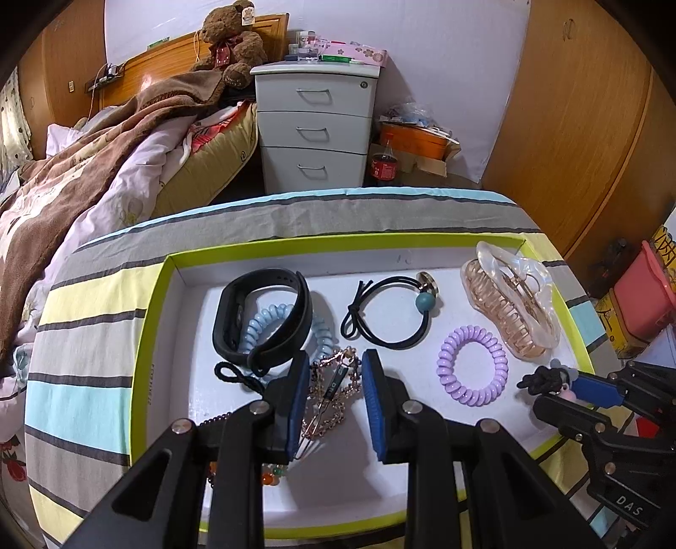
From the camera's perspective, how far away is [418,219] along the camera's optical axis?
0.23 meters

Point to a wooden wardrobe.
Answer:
(592, 105)

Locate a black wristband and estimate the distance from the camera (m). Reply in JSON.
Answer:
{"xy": [264, 312], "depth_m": 0.149}

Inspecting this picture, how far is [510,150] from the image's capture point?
80.6 centimetres

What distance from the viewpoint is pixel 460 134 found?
1005 mm

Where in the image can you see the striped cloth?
(85, 380)

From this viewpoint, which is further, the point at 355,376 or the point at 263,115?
the point at 263,115

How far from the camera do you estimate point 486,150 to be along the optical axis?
3.373 ft

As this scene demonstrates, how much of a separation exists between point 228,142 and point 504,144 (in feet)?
3.75

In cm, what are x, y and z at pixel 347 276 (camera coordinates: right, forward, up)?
(0.9, 17.8, 1.0)

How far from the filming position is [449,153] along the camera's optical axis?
3.042ft

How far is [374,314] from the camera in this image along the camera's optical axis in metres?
0.16

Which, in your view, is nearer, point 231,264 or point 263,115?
point 231,264

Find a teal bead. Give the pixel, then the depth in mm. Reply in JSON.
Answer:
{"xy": [424, 302], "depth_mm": 157}

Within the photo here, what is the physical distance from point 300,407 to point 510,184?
1.15 metres

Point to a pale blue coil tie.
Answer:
(323, 333)

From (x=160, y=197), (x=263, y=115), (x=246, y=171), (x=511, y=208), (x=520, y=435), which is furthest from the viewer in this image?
(x=246, y=171)

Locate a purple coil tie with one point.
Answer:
(471, 365)

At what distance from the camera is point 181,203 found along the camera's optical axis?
1.817ft

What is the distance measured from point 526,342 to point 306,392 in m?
0.14

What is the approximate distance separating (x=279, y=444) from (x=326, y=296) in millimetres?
110

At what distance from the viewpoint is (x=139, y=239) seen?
19.3 cm

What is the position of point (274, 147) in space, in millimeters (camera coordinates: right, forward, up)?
(-213, 807, 509)
